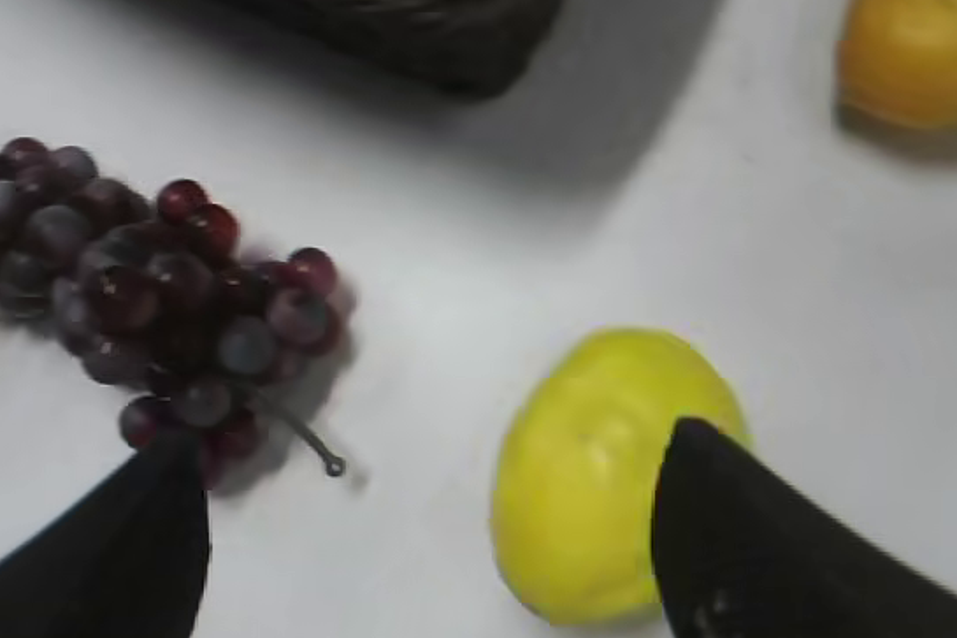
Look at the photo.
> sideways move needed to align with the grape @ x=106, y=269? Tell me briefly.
Close to 85 millimetres to the left.
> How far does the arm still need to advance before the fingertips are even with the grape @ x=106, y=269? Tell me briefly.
Still 120 millimetres.
